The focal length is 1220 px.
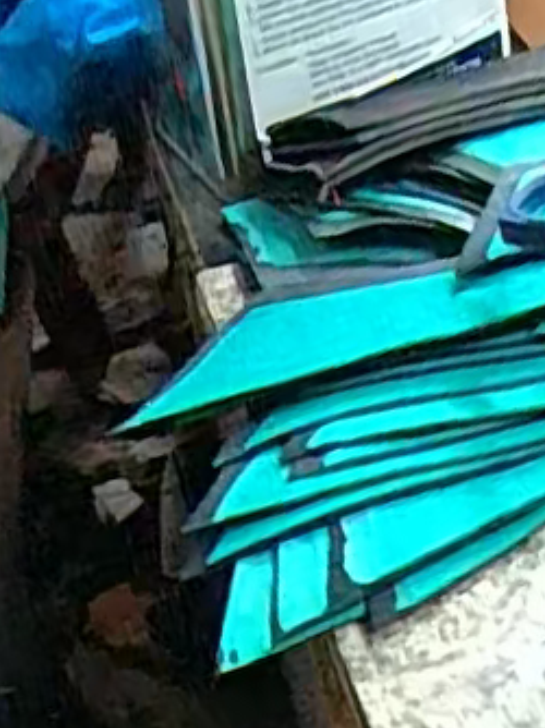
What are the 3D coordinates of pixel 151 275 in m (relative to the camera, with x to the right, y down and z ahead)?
(-0.174, -0.128, 1.770)

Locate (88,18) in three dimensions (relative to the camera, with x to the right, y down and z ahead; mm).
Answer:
(-97, -182, 638)

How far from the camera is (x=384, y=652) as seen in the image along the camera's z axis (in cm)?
35.4

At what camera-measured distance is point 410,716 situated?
33.8cm

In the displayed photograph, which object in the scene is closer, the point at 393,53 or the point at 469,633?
the point at 469,633

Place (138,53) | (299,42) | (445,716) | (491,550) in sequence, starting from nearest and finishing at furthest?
(445,716) → (491,550) → (299,42) → (138,53)

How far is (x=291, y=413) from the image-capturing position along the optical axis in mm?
409

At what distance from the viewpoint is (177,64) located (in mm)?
648

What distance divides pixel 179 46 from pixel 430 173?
19.7 centimetres

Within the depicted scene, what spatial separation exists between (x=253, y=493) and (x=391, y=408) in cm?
5.2

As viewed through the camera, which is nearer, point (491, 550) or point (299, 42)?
point (491, 550)

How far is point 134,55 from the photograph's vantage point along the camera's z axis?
2.140 ft

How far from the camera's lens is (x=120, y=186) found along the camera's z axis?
185.9cm

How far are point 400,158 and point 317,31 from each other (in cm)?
7.8

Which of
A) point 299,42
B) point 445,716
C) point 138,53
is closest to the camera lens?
point 445,716

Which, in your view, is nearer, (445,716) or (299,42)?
(445,716)

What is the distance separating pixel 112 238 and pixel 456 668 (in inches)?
62.54

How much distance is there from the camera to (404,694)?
0.34 m

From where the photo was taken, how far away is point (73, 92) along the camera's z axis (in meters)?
0.71

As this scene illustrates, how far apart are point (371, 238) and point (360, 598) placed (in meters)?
0.16

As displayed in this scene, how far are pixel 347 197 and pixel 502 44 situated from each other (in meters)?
0.15

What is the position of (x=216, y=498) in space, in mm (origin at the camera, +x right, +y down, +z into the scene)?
(-18, 43, 400)

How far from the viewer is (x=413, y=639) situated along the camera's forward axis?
0.36 metres
